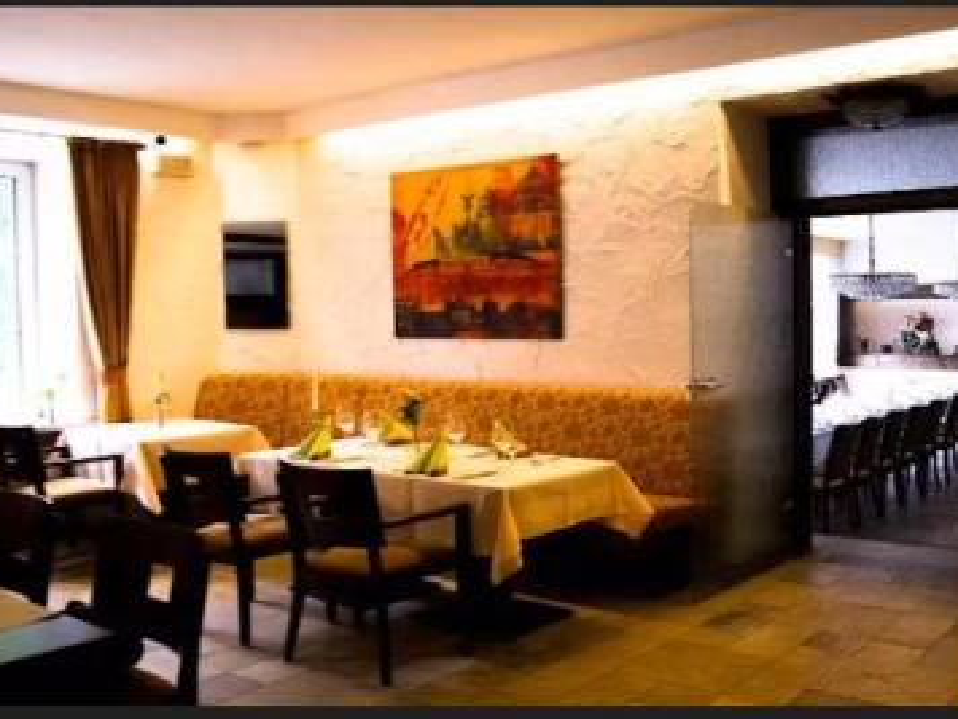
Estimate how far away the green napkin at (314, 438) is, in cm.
492.0
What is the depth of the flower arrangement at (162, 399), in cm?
710.2
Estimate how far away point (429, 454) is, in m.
4.465
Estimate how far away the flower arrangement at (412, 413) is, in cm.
475.2
